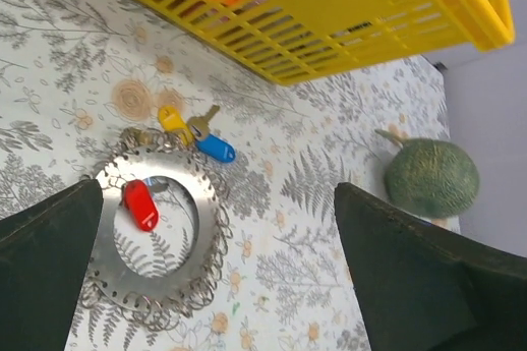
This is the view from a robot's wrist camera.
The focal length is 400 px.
Question: From the camera's view, does the red-headed key at (x=138, y=200) add to the count of things on the gripper's right side?
Answer: no

Question: Scanning the photo from top to bottom, which of the blue tag at (x=213, y=147) or the red-headed key at (x=138, y=200) would you reach first?
Answer: the blue tag

